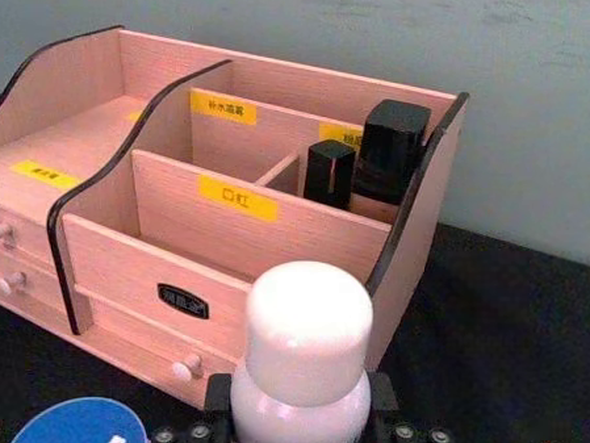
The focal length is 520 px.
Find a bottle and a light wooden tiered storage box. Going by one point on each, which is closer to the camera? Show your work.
Bottle: pixel (298, 387), depth ≈ 13.2 cm
Light wooden tiered storage box: pixel (136, 163), depth ≈ 30.5 cm
Comparison: 13.2 < 30.5
Closer: bottle
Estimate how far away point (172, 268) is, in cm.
24.5
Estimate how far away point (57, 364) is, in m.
0.304
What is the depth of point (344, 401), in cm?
14.0
